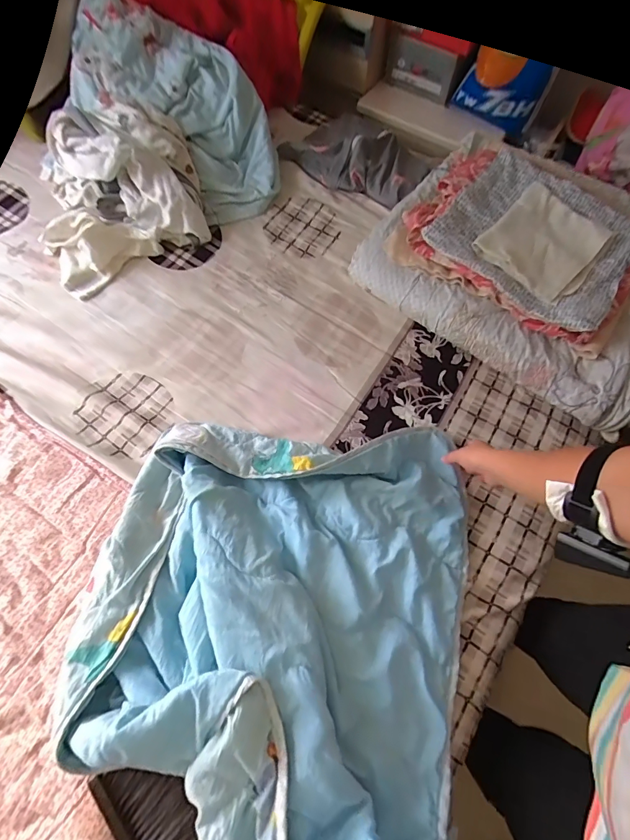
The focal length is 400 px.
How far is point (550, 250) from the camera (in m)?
0.76
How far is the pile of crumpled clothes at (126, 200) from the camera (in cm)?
86.7
